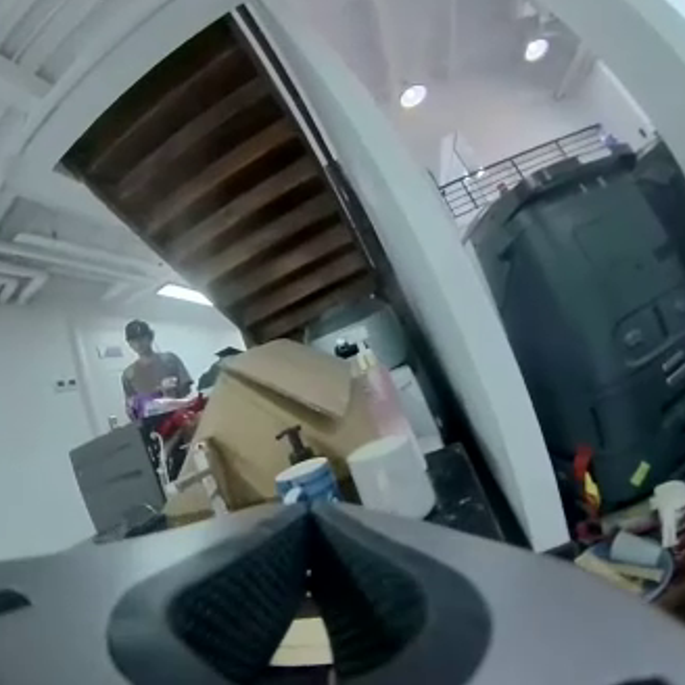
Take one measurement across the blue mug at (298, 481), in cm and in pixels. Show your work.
Actual size ≈ 7.7 cm
Opposite edges: (275, 483), (336, 478)
Apparent size = √((336 - 275)² + (483 - 478)²) = 61 px
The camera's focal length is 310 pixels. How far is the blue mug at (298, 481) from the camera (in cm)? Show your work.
Depth = focal length × actual size / apparent size = 310 × 7.7 / 61 = 39.1 cm
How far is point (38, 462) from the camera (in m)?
1.790
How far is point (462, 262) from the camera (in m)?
0.709
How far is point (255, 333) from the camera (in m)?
2.788
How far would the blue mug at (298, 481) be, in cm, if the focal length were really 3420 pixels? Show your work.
Depth = focal length × actual size / apparent size = 3420 × 7.7 / 61 = 431.7 cm
